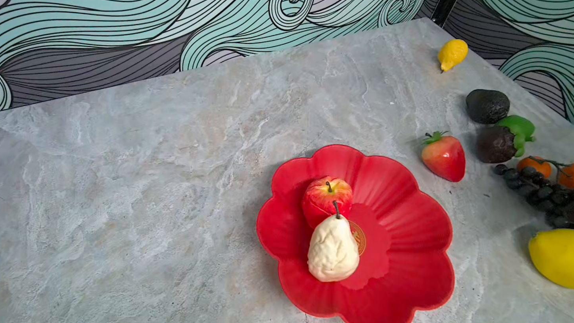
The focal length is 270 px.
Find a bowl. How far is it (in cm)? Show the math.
Location: (400, 281)
Endpoints: (264, 204), (454, 275)
Apparent size = √((454 − 264)² + (275 − 204)²) = 203 px
Real size ≈ 24.5 cm
Distance = focal length × real size / apparent size = 270 × 24.5 / 203 = 32.6 cm
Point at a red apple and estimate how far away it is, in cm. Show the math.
Location: (329, 189)
Endpoints: (302, 208), (352, 192)
Apparent size = √((352 − 302)² + (208 − 192)²) = 52 px
Real size ≈ 6.9 cm
Distance = focal length × real size / apparent size = 270 × 6.9 / 52 = 35.8 cm
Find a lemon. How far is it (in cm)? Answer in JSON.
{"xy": [571, 256], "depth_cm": 33.7}
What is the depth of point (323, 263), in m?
0.316
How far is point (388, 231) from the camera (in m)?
0.397
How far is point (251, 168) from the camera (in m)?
0.456
